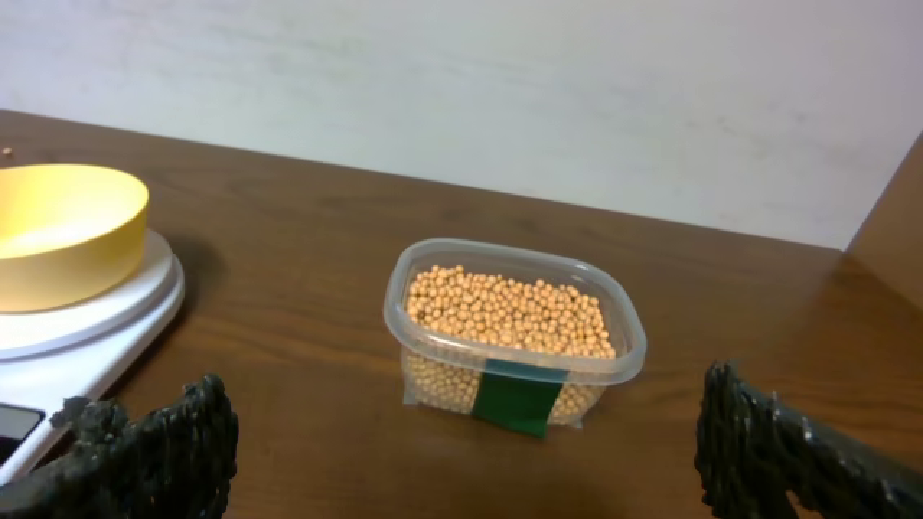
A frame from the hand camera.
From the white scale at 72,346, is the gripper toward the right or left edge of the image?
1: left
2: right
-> 2
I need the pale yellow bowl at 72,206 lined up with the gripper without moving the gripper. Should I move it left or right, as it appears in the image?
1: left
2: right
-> 2
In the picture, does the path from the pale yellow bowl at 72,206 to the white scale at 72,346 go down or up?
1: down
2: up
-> 1
